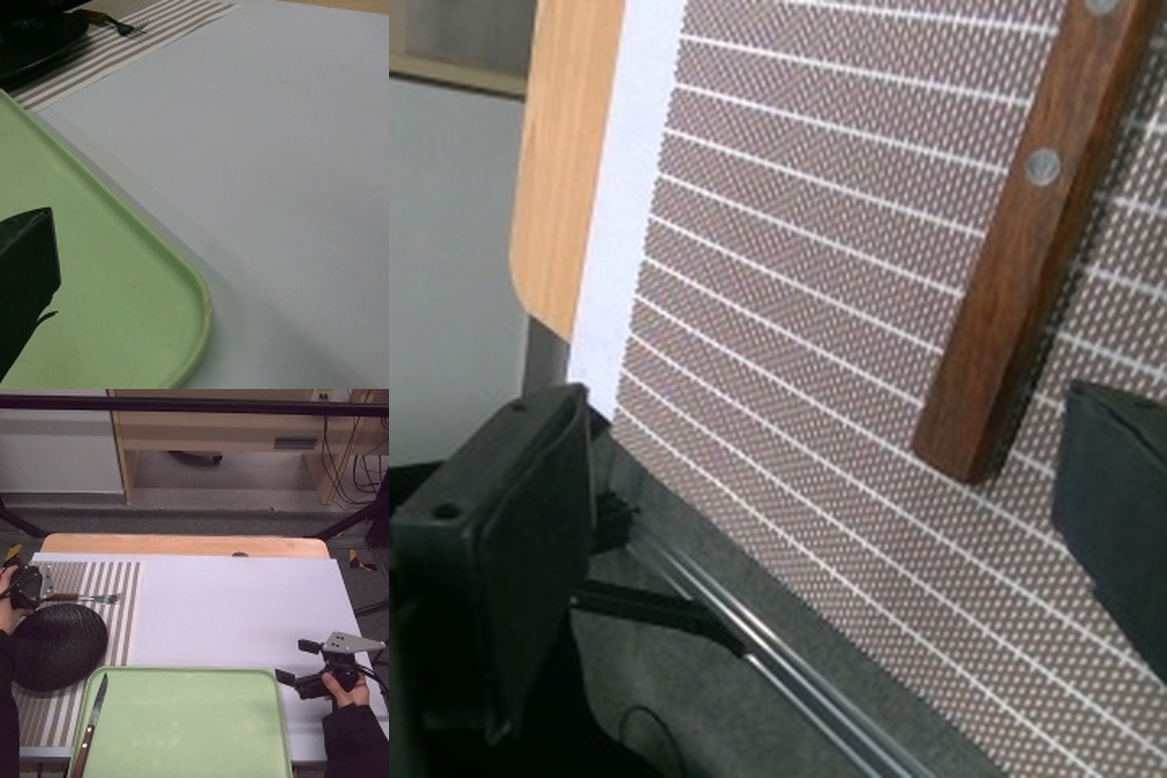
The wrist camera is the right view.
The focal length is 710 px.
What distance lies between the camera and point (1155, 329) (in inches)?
4.89

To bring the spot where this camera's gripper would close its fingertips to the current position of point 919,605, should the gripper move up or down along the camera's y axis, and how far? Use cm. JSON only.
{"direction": "down", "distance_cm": 4.2}

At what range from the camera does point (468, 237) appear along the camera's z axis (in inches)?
47.43

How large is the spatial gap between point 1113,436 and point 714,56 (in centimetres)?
15.1

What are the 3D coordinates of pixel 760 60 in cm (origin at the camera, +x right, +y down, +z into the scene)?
(-0.5, -8.4, 18.0)

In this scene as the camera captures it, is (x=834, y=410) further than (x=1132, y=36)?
Yes

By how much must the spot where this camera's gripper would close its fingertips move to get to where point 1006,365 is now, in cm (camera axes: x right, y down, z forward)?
(3.7, -1.2, 1.9)

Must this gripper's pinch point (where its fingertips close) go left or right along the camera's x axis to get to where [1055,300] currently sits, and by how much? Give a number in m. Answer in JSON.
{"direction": "right", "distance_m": 0.046}

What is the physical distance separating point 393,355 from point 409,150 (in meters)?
0.344

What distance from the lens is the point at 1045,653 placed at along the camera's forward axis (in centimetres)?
14.4

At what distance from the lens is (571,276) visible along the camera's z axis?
287 millimetres

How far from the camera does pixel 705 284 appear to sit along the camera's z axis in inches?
7.99

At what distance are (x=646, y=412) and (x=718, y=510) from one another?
1.67 inches

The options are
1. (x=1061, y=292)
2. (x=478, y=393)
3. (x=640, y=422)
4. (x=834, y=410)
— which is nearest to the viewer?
(x=1061, y=292)

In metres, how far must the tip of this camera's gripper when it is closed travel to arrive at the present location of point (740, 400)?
0.087

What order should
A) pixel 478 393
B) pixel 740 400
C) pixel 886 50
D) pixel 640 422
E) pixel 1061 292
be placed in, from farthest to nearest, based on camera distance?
1. pixel 478 393
2. pixel 640 422
3. pixel 740 400
4. pixel 886 50
5. pixel 1061 292

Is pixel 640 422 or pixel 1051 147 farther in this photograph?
pixel 640 422

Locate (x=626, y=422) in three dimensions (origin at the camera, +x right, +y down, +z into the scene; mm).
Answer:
(-51, 11, 236)

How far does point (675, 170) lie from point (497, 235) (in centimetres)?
115.8

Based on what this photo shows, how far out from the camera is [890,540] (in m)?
0.168

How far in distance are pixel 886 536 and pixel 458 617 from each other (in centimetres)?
11.7

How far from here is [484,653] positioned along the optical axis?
6.8cm

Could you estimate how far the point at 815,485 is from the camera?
7.18 inches

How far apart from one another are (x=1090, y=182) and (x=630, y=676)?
1.447m

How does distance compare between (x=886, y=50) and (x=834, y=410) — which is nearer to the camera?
(x=886, y=50)

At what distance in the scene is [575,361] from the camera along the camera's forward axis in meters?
0.256

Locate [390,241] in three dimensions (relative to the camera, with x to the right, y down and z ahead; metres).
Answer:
(-0.633, -0.241, 1.121)
